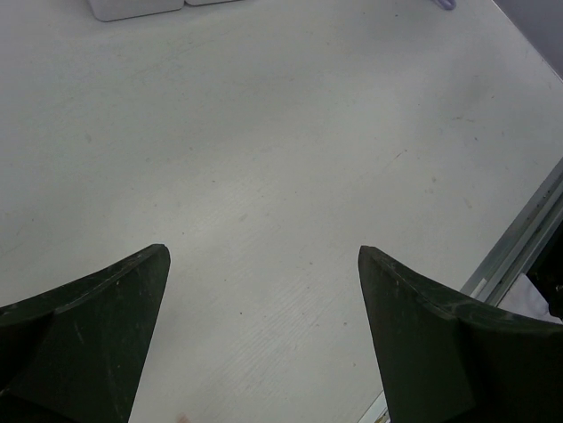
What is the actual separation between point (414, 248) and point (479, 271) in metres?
0.089

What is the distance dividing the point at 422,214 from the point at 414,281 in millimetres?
320

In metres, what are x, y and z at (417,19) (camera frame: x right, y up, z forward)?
(0.189, 0.266, 0.485)

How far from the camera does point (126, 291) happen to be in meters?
0.109

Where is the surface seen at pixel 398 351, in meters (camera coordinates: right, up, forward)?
(0.034, -0.041, 0.102)

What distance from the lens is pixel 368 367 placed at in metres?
0.329

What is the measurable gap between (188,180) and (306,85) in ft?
0.578

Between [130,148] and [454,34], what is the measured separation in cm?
46.9

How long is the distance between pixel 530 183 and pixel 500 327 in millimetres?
501

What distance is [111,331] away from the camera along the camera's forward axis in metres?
0.099

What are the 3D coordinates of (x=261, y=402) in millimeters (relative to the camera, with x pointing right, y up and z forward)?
(-17, -161, 292)

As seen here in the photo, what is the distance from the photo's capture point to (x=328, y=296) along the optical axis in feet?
1.102

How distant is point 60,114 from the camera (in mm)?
304

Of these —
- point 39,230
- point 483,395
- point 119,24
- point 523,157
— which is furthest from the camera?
point 523,157

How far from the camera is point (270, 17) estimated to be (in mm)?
406

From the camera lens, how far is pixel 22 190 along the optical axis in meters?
0.278

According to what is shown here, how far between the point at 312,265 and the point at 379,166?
0.143m

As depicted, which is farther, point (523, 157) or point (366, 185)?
point (523, 157)

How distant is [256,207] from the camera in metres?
0.338

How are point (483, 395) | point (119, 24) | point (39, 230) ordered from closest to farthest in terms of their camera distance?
point (483, 395) < point (39, 230) < point (119, 24)

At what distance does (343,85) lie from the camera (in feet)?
1.353

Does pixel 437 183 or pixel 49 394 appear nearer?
pixel 49 394
